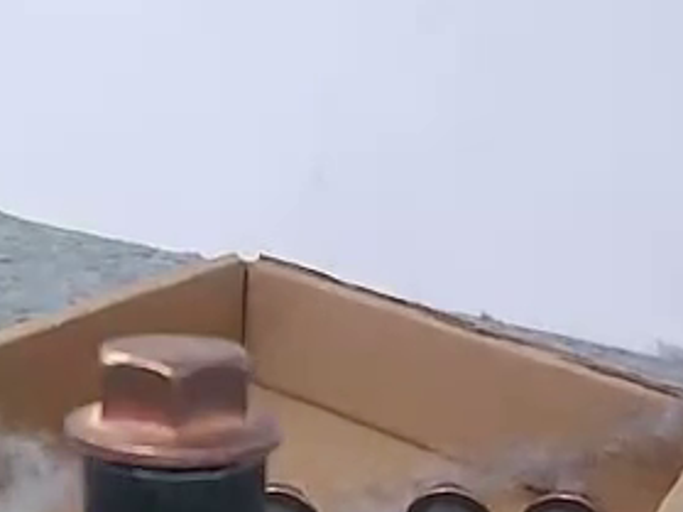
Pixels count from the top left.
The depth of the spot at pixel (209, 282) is 32.7 centimeters.
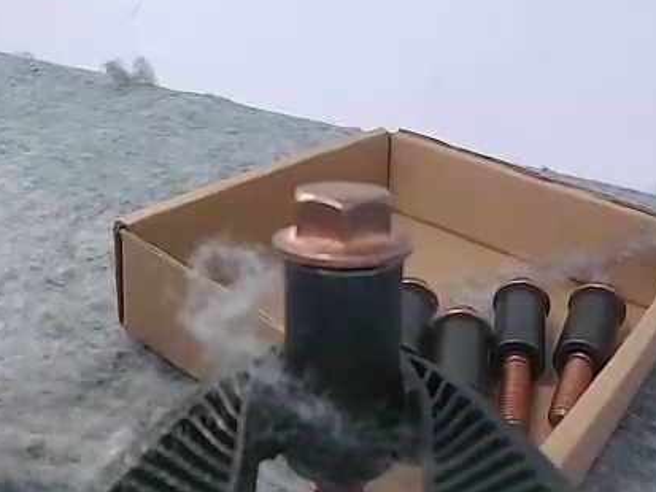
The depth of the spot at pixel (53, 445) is 21.1 centimeters.
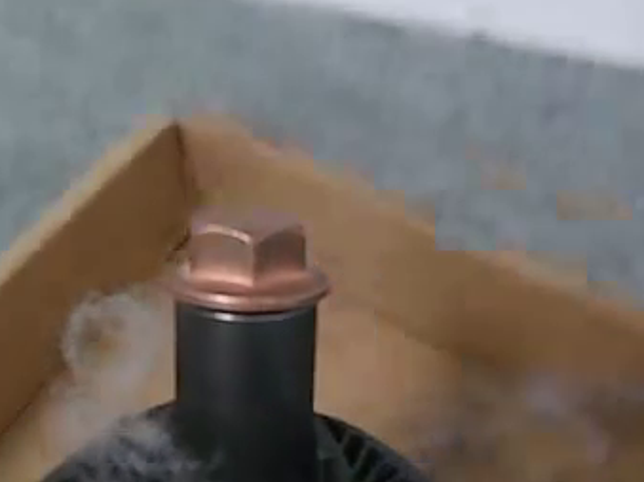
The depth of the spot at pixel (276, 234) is 10.6 centimeters.
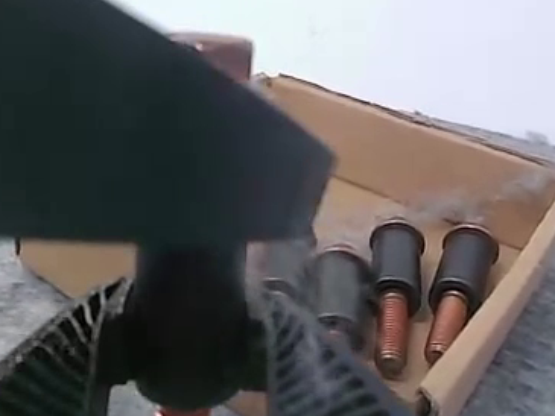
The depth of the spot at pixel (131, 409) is 20.0 centimeters.
